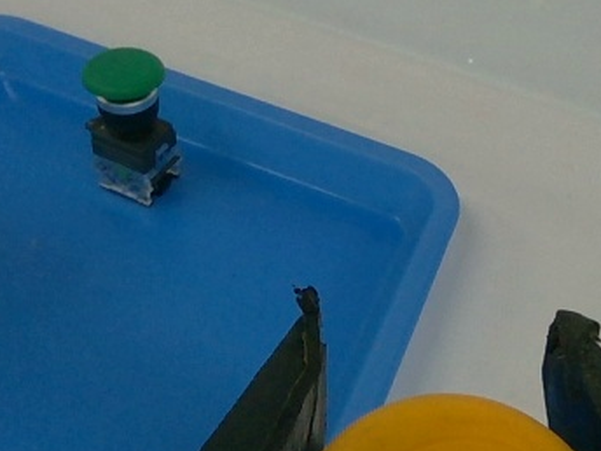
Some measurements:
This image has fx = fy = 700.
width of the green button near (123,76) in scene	4 cm
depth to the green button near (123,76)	32 cm
